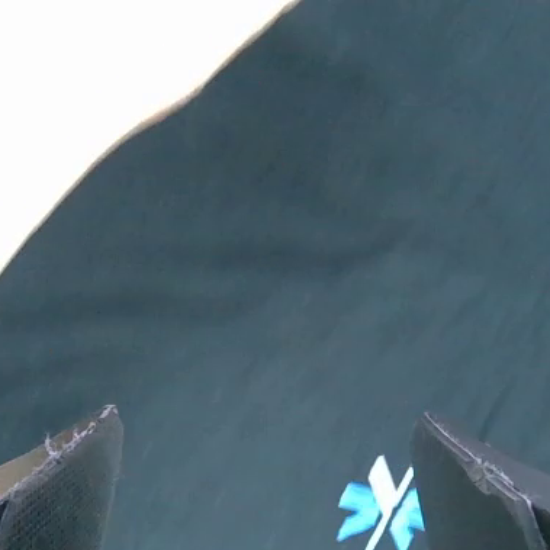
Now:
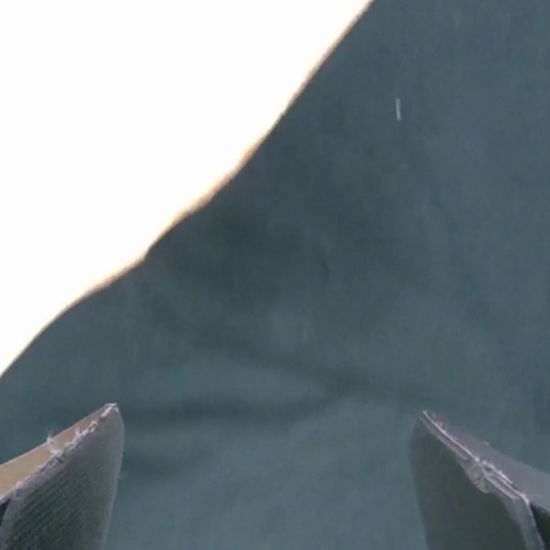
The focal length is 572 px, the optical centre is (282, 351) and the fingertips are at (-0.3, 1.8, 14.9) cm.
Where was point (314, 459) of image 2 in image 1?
[357, 314]
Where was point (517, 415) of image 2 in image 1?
out of view
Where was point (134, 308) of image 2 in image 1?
[191, 141]
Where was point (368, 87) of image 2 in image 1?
out of view
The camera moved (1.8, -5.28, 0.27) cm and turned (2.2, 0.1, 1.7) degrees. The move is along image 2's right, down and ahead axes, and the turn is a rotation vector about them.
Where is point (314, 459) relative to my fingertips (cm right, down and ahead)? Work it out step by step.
Match in image 1: (357, 314)
Lens distortion: small
With the camera's turn undone = (357, 314) rotated by (-2.2, -0.1, -1.7) degrees = (355, 334)
Disparity in y = 334 - 459 = -125 px
Pixels from centre = 334 - 351 = -17 px
Depth = (focal length * move down - pixels from centre * move ahead) / disparity = (572 * (-5.28) - (-17) * 0.27) / (-125) = (-3020.16 - (-4.59)) / (-125) = -3015.57 / (-125) = 24.1 cm
Right of the camera = (x - centre x) * depth / focal length = (314 - 282) * 24.1 / 572 = 1.3 cm
Down from the camera = (y - centre y) * depth / focal length = (459 - 351) * 24.1 / 572 = 4.6 cm
From the fingertips = (right, down, depth) - fingertips = (1.3, 4.6, 24.1) - (-0.3, 1.8, 14.9) = (1.6, 2.8, 9.2) cm
Is that point where the fingertips would close? no
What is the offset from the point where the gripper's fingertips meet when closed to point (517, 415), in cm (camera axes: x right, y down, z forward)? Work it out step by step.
Match in image 1: out of view, so can't triangulate
Depth by eye: about 24.8 cm
Right of the camera = (x - centre x) * depth / focal length = (517 - 282) * 24.8 / 572 = 10.2 cm
Down from the camera = (y - centre y) * depth / focal length = (415 - 351) * 24.8 / 572 = 2.8 cm
From the fingertips = (right, down, depth) - fingertips = (10.2, 2.8, 24.8) - (-0.3, 1.8, 14.9) = (10.5, 1.0, 9.9) cm
Is that point where the fingertips would close? no
